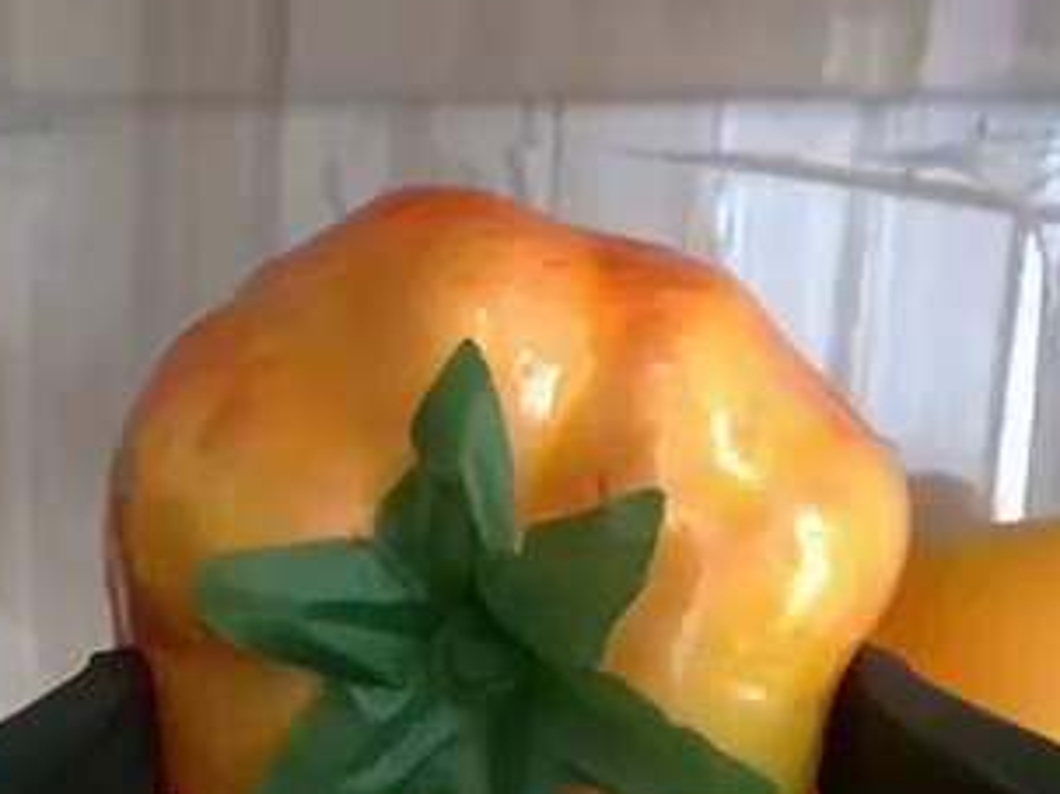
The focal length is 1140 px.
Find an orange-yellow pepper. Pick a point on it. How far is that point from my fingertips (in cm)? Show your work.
Where the fingertips would meet: pixel (509, 712), depth ≈ 10.9 cm
Orange-yellow pepper: pixel (509, 505), depth ≈ 9.0 cm
Forward = object depth - fingertip depth = 9.0 - 10.9 = -1.9 cm
Right of the fingertips ≈ -0.2 cm
Down from the fingertips ≈ -2.0 cm
Distance = √(forward² + right² + down²) = √((-1.9)² + (-0.2)² + (-2.0)²) = 2.8 cm
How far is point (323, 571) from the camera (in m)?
0.091
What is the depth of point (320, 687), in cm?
9.4
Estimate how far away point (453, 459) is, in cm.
9.0
